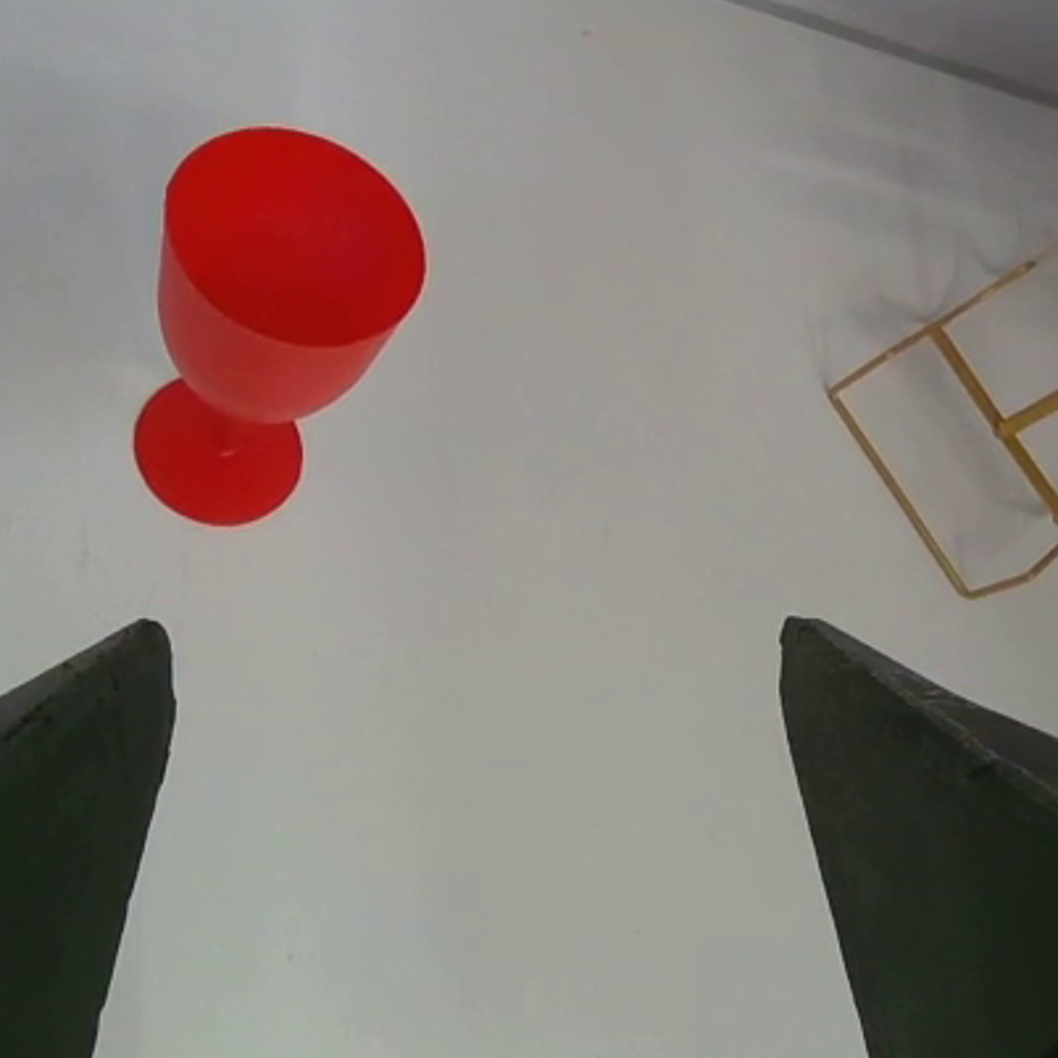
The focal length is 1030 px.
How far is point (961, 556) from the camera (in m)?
0.621
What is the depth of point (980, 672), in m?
0.597
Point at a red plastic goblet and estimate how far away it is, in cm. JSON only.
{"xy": [290, 264], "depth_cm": 35.8}
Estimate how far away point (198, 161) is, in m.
0.319
